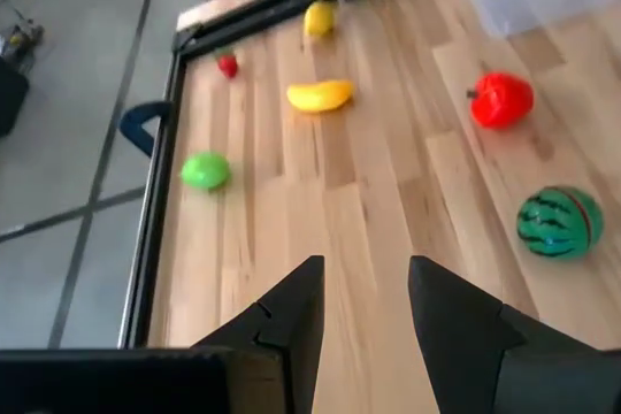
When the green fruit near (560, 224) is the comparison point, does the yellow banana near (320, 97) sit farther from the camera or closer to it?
Farther
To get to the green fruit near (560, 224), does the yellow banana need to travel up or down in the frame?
Down
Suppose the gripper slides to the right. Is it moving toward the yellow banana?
No
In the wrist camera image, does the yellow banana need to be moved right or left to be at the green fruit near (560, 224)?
Right
